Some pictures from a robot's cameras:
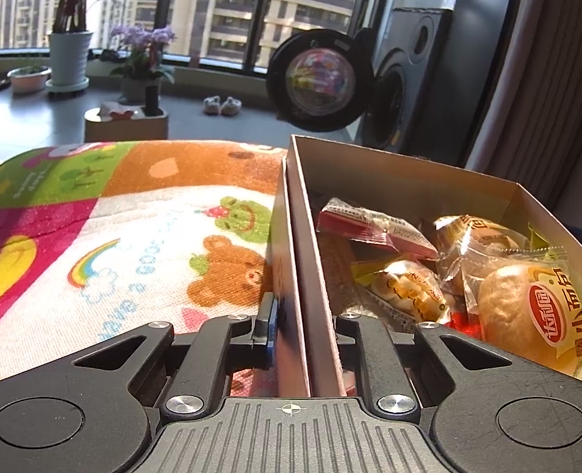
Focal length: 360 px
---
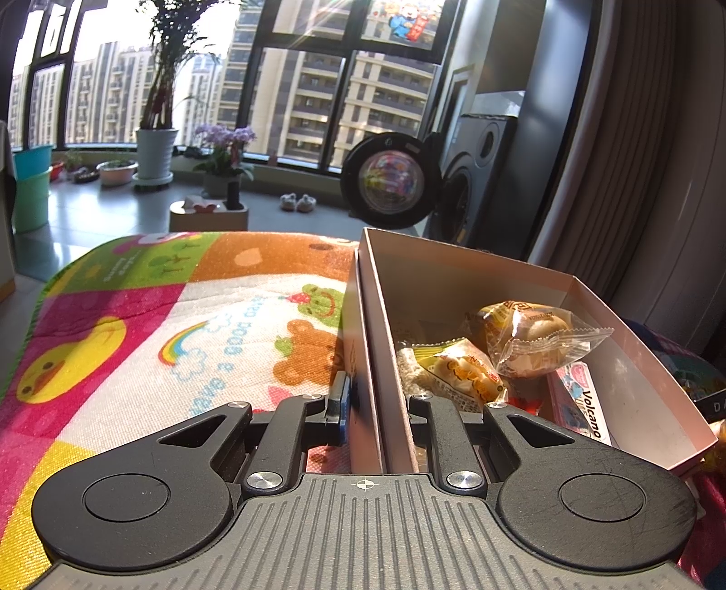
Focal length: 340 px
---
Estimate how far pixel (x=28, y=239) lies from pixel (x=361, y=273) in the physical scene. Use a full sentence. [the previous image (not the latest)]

The direct distance between pixel (x=361, y=273) and pixel (x=28, y=239) works out to 263 mm.

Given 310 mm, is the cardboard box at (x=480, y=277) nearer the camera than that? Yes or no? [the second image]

Yes.

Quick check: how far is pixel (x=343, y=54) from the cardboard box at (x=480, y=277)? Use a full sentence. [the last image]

The straight-line distance between pixel (x=343, y=54) and the cardboard box at (x=480, y=277) is 2385 mm.

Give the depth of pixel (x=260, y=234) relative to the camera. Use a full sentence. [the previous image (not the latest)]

Relative to the camera, pixel (x=260, y=234) sits at a depth of 235 mm.

